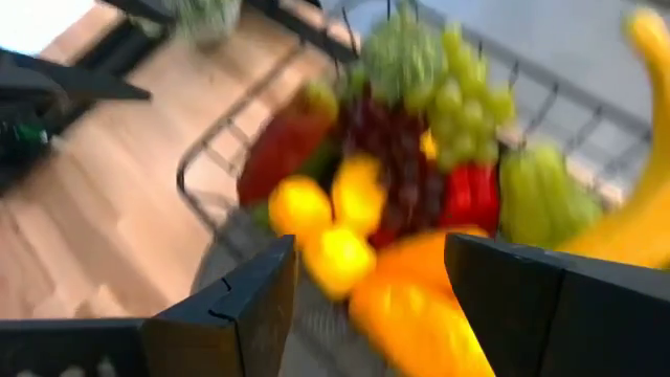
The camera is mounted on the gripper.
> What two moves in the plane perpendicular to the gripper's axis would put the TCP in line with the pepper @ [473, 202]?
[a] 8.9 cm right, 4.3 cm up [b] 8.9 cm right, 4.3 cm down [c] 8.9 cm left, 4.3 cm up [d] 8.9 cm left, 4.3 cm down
b
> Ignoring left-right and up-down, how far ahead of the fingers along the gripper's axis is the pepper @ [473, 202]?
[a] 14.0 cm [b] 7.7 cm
a
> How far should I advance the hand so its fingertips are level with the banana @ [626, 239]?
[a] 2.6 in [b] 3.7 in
a
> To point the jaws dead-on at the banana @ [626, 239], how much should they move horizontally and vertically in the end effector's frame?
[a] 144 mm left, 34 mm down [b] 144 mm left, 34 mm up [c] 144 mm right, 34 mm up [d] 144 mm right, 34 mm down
d
